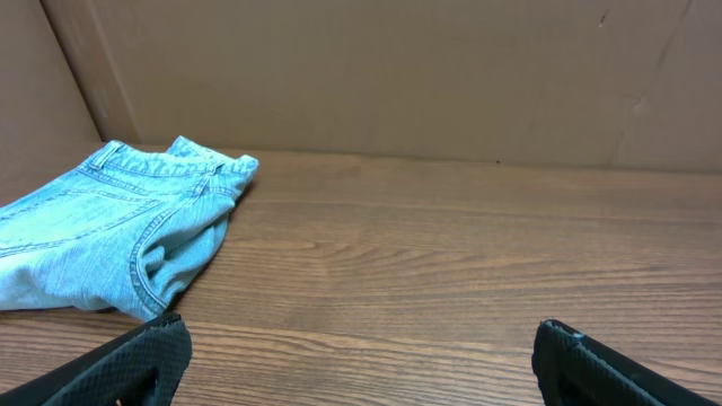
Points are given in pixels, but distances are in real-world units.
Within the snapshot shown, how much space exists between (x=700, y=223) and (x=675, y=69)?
217 mm

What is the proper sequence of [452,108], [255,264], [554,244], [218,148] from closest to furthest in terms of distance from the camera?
[255,264], [554,244], [452,108], [218,148]

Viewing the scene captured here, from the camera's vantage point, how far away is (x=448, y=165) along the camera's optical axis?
1.958ft

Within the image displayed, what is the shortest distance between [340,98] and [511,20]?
0.262m

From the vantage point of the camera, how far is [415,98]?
56.0 cm

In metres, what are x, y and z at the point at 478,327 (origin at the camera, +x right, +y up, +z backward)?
(0.099, -0.105, -0.311)

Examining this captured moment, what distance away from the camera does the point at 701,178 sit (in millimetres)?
574

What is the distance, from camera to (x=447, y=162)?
23.85 inches

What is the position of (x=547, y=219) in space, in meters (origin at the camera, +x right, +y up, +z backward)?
(0.235, -0.019, -0.463)

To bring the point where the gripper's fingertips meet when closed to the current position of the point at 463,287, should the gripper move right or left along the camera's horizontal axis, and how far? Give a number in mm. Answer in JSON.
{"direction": "right", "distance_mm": 98}

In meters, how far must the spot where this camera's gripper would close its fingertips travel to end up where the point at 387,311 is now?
0.237

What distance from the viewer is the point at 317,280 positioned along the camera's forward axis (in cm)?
35.6

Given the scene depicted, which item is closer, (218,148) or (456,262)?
(456,262)

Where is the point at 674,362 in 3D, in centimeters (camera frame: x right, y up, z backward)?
(24.4, -12.4, -28.4)

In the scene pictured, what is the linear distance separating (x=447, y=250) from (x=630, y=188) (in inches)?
13.46

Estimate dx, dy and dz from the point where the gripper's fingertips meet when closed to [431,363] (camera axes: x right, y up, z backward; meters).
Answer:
(0.054, -0.088, -0.184)

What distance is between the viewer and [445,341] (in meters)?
0.297

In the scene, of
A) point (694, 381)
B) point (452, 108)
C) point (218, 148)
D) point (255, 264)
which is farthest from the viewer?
point (218, 148)

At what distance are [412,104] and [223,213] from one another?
1.062ft

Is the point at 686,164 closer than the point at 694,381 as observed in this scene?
No

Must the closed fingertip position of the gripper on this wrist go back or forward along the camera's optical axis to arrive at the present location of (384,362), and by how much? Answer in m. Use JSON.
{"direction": "forward", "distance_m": 0.184}

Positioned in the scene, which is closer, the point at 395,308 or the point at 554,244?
the point at 395,308

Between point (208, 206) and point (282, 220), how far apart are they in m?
0.091

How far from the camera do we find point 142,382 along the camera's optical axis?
0.078m

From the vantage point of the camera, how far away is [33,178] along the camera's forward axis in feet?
1.740

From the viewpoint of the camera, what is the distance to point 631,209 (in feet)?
1.607

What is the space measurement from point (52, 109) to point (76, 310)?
0.443 meters
